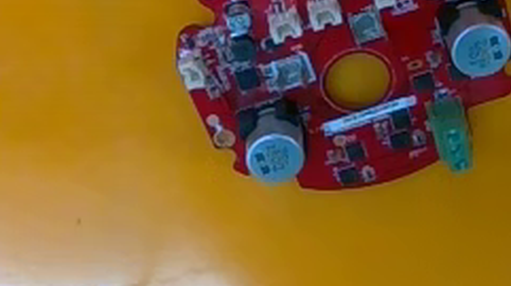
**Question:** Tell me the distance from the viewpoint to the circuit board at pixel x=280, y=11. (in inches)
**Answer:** Around 8.8in.

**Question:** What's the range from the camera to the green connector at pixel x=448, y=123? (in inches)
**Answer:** 9.3in, roughly.

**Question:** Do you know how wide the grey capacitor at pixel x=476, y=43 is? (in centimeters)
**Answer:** About 1.8cm.

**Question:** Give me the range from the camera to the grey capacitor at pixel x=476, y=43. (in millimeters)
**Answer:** The depth is 218mm.

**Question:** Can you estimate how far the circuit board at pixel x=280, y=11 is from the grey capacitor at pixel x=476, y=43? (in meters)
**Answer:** It's about 0.053m.

